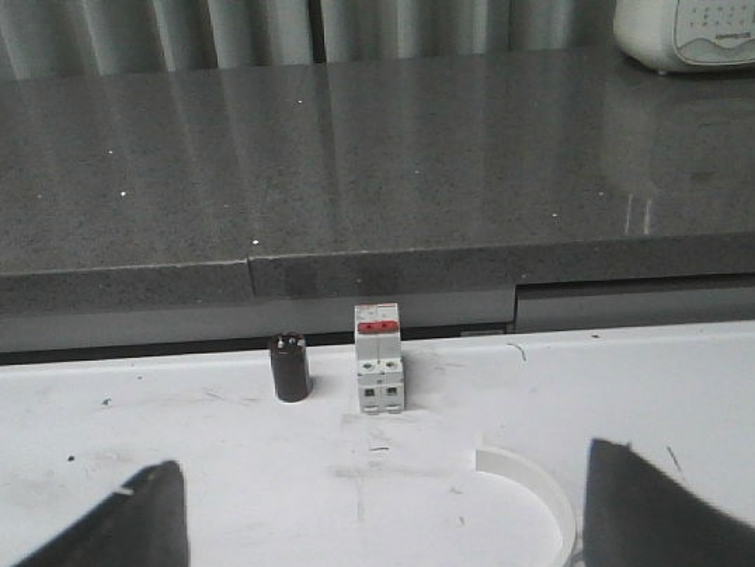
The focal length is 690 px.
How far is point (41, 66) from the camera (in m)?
1.105
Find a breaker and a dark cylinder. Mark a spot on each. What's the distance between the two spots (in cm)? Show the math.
Breaker: pixel (376, 322), depth ~ 52.5 cm
Dark cylinder: pixel (286, 347), depth ~ 53.8 cm
Gap in the image plane ~ 7.3 cm
Depth gap = 53.8 - 52.5 = 1.3 cm
Straight-line distance = sqrt(gap in the image plane**2 + depth gap**2) = sqrt(7.3**2 + 1.3**2) = 7.4 cm
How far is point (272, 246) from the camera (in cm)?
58.5
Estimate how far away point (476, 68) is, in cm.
100.5
